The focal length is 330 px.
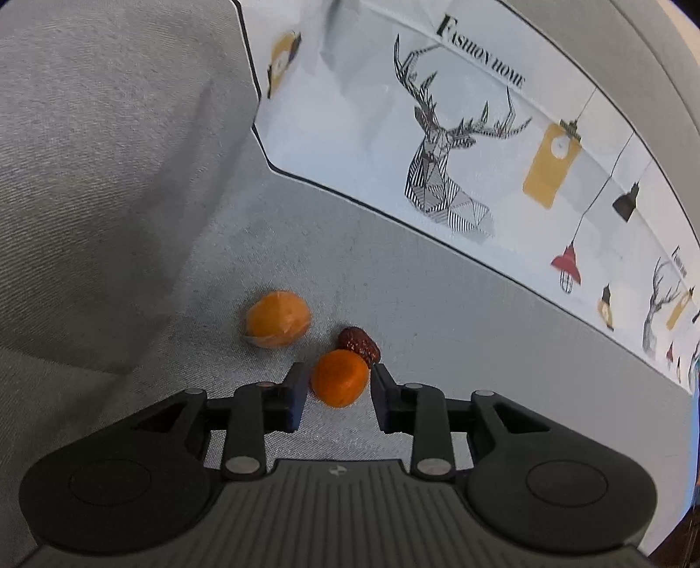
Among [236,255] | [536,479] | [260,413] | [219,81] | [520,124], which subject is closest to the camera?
[536,479]

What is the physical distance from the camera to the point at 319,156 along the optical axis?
297 mm

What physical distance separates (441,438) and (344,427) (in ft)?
0.527

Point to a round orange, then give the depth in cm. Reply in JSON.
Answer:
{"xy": [339, 379], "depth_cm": 20.0}

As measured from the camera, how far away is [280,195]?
26.8 cm

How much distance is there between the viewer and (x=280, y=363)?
0.715 ft

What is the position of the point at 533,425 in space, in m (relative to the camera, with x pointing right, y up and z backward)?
(0.052, -0.036, -0.072)

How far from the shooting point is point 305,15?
20.5cm

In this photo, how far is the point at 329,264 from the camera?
0.863 ft

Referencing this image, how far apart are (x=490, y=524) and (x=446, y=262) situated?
0.293m

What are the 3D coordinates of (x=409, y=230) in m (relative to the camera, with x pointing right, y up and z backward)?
(0.068, 0.061, -0.311)

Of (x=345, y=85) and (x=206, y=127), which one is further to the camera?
(x=345, y=85)

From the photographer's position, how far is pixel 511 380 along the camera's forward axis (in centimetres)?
29.2

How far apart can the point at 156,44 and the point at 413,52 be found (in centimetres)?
28.7

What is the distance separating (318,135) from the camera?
30.1 cm

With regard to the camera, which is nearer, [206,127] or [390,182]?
[206,127]

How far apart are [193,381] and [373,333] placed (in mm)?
140

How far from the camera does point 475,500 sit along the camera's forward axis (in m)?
0.049
